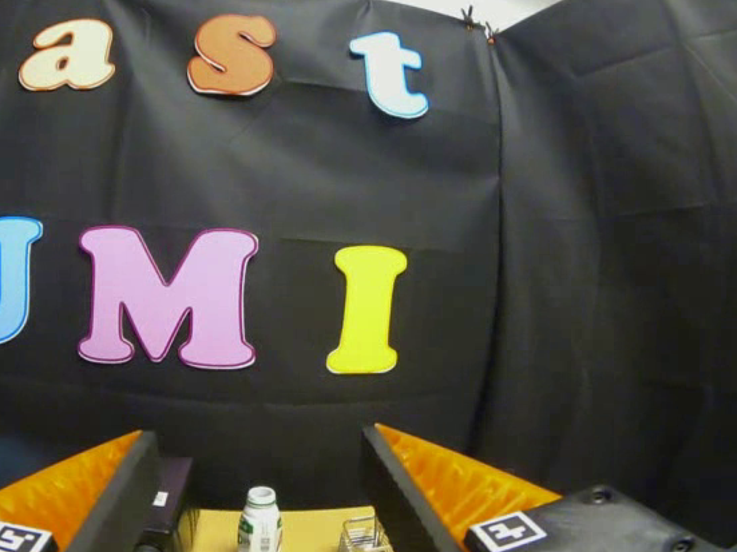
Judging by depth only, is the small white bottle near (261, 531) nearer to the viewer than the toaster oven near (159, 541)?
1. Yes
2. No
2.

Judging by depth only, is the point at (416, 76) nearer to the viewer than the point at (111, 402)?
1. No
2. Yes
1.

Judging by depth only, is the point at (545, 464) nearer to the viewer than the point at (111, 313)?
1. Yes
2. No
2.

How much distance separates the camera from the point at (226, 147)?
1. 48.2 centimetres
2. 87.9 centimetres
2.

Distance of the point at (111, 313) relative to the point at (416, 76)?
1. 101.1 centimetres
2. 30.9 centimetres
3. 55.9 centimetres
1.

